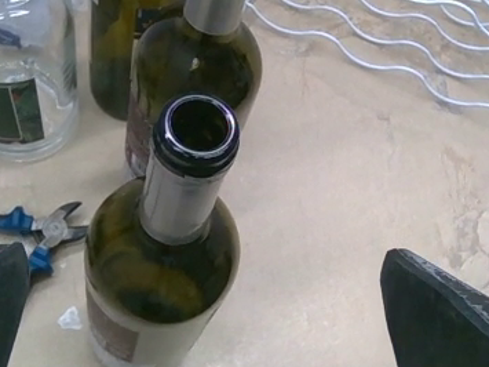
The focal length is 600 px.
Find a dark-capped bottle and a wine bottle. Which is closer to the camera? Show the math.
Dark-capped bottle: at (163, 233), depth ≈ 23.4 cm
Wine bottle: at (194, 51), depth ≈ 30.7 cm
Comparison: 23.4 < 30.7
Closer to the camera: dark-capped bottle
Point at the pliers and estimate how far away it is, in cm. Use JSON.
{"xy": [48, 229], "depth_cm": 44.7}
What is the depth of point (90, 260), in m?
0.278
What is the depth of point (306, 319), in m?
0.472
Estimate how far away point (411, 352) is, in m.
0.123
